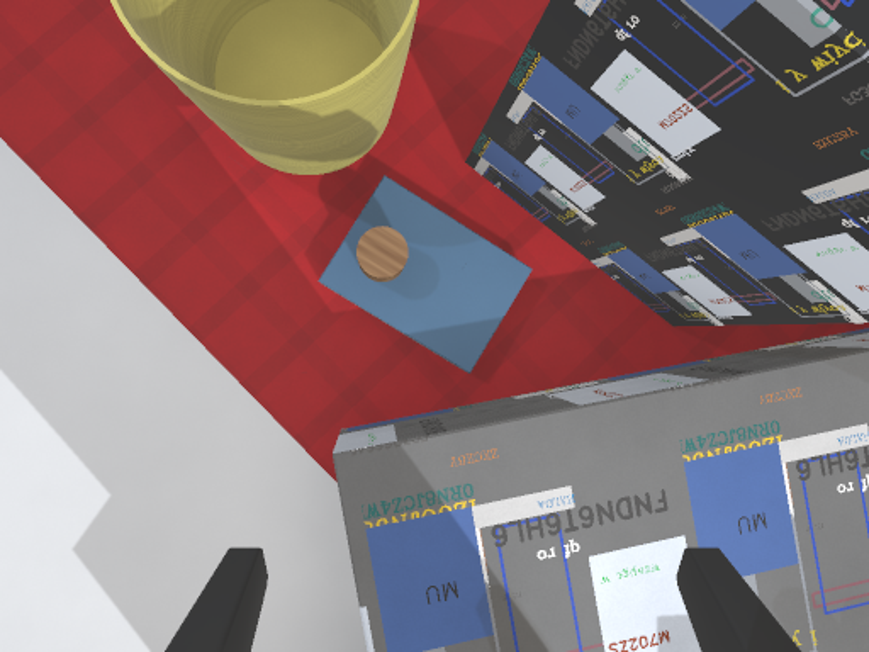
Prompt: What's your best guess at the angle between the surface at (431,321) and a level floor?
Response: 0°

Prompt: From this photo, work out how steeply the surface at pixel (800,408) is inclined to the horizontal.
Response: 0°

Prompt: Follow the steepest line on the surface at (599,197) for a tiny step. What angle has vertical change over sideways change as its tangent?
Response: 90°

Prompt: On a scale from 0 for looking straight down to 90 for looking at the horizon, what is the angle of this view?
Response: 6°

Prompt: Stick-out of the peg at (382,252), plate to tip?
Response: 2 cm

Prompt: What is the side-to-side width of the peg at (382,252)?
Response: 2 cm

